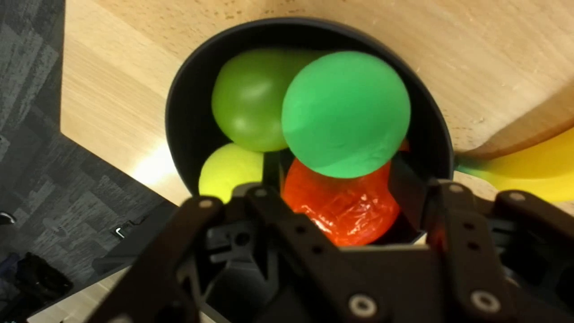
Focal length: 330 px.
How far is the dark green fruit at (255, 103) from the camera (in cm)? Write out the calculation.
Real span ≈ 5.8 cm
Edge pixels: (237, 143), (281, 48)
Span in pixels = √((281 - 237)² + (143 - 48)²) = 105 px
Distance = focal length × real span / span in pixels = 330 × 5.8 / 105 = 18.2 cm
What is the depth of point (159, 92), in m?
0.27
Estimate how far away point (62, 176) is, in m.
1.97
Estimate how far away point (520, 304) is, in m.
0.07
